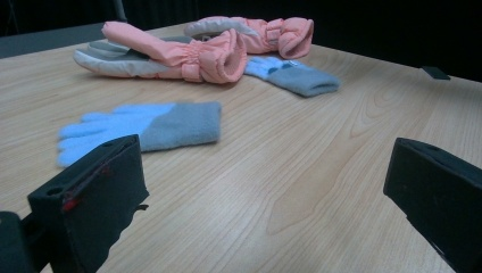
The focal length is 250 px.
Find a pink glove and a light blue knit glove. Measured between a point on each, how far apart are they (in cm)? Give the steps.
Pink glove: at (209, 60), depth ≈ 27.4 cm
Light blue knit glove: at (171, 125), depth ≈ 21.2 cm
Difference across the image ≈ 7.9 cm
Depth difference = 27.4 − 21.2 = 6.2 cm
Straight-line distance = √(difference across the image² + depth difference²) = √(7.9² + 6.2²) = 10.0 cm
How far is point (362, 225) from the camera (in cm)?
14.9
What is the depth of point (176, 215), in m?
0.152
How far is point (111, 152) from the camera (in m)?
0.076
